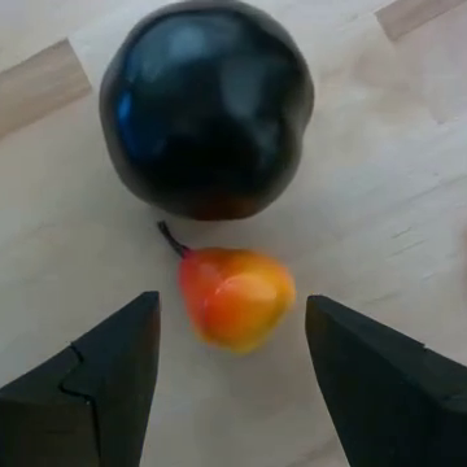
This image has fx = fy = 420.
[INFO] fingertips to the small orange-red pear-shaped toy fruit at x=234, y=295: 0.5 centimeters
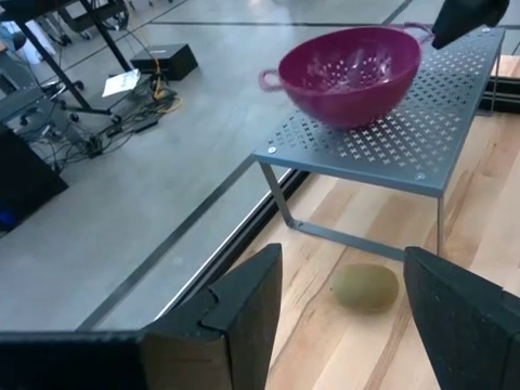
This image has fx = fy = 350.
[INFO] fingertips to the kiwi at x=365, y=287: 26.7 centimeters
